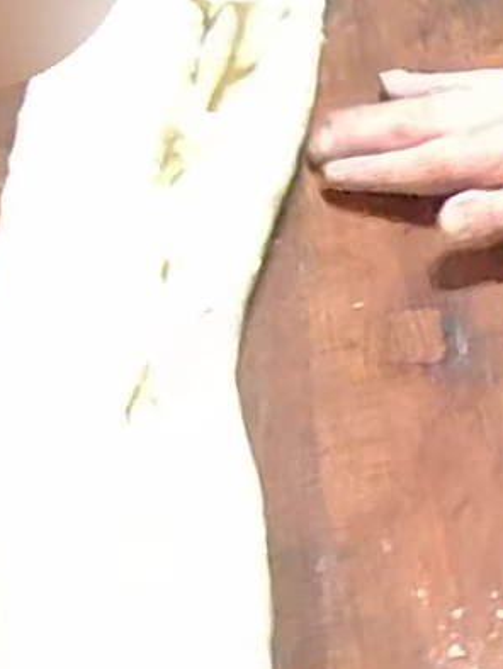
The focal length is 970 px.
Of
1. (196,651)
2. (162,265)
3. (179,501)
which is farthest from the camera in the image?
(162,265)

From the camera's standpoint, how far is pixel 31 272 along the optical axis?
0.475 m

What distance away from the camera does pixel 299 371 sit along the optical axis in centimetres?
49.2

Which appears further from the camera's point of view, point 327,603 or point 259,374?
point 259,374

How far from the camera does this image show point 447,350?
48.4 centimetres

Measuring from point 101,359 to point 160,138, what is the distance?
12.0 cm

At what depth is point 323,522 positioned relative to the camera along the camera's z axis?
0.453 m

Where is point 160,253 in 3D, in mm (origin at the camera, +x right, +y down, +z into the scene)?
(-43, -38, 477)

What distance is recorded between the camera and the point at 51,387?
17.42 inches

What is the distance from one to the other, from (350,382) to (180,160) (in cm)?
14.0

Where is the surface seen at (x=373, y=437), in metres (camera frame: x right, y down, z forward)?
(0.059, 0.050, 0.471)

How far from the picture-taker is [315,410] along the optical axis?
18.86 inches

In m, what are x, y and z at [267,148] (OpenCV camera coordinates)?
(0.009, -0.094, 0.506)

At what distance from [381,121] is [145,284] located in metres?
0.158

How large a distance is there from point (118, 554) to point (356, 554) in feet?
0.365

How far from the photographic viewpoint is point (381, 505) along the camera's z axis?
455 mm

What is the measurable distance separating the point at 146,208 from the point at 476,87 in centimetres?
18.4

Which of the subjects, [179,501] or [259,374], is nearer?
[179,501]

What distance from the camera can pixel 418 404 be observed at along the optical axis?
0.475 meters

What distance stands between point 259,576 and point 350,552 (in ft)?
0.194

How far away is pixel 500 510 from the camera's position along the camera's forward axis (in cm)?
44.7

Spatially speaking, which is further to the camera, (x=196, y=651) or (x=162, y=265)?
(x=162, y=265)

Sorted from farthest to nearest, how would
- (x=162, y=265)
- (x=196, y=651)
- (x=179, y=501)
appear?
1. (x=162, y=265)
2. (x=179, y=501)
3. (x=196, y=651)
